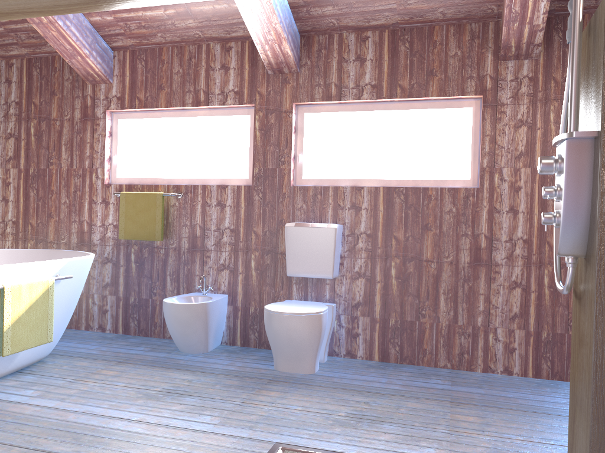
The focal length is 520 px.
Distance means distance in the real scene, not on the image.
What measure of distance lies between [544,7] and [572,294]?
1652 millimetres

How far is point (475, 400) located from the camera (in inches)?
109

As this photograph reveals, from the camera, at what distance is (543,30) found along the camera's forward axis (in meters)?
2.99

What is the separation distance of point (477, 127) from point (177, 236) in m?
2.26

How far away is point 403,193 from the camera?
11.3 ft

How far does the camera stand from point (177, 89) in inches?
155

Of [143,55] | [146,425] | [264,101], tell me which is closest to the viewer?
[146,425]

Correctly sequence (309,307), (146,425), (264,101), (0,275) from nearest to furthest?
(146,425) < (0,275) < (309,307) < (264,101)

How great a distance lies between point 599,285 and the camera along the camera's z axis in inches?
49.0

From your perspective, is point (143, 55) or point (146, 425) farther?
point (143, 55)

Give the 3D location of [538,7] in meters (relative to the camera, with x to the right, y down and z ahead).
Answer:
(1.29, -1.19, 2.85)

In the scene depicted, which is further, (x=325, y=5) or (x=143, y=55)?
(x=143, y=55)

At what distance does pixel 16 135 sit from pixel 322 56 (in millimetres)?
2678

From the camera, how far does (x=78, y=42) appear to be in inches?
147

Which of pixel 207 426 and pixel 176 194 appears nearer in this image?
pixel 207 426

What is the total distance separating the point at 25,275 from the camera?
109 inches

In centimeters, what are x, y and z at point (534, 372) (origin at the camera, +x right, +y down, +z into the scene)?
(142, 89, 321)

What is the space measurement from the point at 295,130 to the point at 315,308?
131 centimetres

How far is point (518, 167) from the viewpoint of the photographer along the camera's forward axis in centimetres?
323

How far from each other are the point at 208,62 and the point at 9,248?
7.62ft

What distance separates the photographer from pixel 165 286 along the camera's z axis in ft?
13.0

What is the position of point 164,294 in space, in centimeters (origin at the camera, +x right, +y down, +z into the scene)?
(-104, 52, 397)

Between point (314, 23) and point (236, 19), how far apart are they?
0.54m
